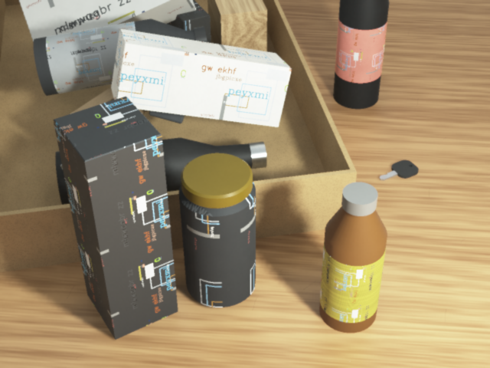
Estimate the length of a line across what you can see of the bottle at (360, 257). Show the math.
Physical span ≈ 5.3 cm
Edges: (323, 253), (383, 261)
Span in the image = √((383 - 323)² + (261 - 253)²) = 61 px
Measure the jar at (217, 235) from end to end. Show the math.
Physical span ≈ 15.1 cm
Edges: (217, 153), (217, 307)
Span in the image = 307 - 153 = 154 px
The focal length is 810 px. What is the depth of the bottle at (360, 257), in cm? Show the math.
Depth = focal length × physical span / span in the image = 810 × 5.3 / 61 = 70.4 cm
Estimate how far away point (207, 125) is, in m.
1.022
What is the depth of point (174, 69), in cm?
86.9
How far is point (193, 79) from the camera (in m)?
0.878
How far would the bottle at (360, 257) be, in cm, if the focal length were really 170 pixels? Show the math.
Depth = focal length × physical span / span in the image = 170 × 5.3 / 61 = 14.8 cm
